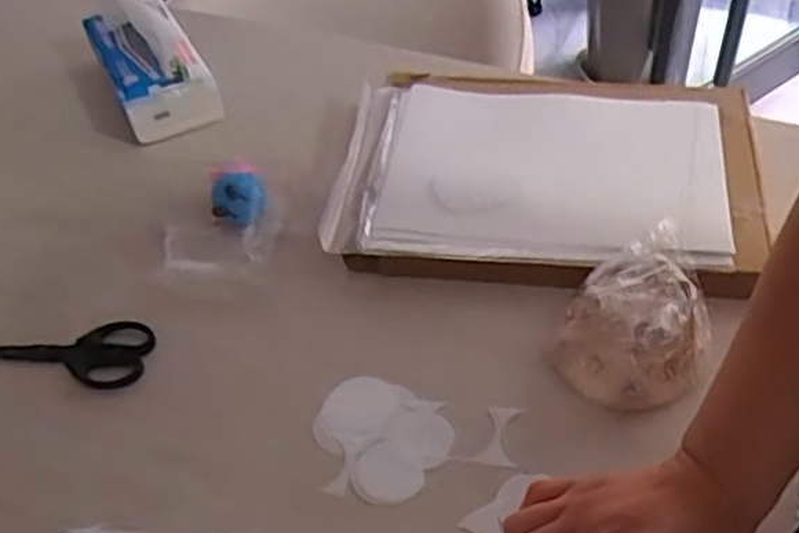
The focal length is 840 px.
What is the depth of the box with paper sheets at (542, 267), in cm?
74.8
